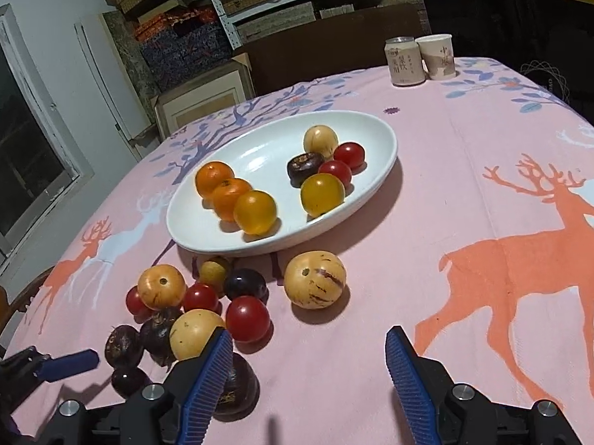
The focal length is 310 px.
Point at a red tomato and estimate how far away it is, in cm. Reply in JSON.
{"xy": [246, 316], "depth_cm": 19.1}
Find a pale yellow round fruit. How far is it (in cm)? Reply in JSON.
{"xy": [314, 277], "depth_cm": 18.6}
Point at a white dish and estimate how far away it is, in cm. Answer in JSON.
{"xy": [259, 154], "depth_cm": 39.6}
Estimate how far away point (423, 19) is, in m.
0.967
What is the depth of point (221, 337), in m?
0.110
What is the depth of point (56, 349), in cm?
25.9
